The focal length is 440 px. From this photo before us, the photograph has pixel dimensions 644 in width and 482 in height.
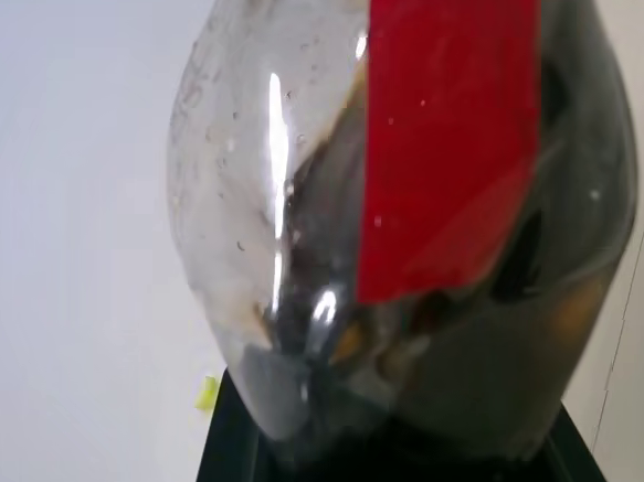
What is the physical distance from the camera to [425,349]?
0.070 metres

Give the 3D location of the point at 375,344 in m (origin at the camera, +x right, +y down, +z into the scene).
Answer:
(0.008, 0.016, 0.068)

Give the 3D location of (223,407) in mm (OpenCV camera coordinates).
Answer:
(-17, 28, 75)

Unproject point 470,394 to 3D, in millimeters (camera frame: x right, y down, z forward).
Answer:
(24, 25, 70)

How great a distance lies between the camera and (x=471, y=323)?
0.257 feet

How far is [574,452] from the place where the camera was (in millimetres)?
78

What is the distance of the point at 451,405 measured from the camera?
69 millimetres

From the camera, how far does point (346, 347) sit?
66 millimetres

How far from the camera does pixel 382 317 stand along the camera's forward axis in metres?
0.075

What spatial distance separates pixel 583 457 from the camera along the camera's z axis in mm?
77

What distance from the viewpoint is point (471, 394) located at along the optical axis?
70 mm

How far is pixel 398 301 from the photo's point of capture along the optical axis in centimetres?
8.2
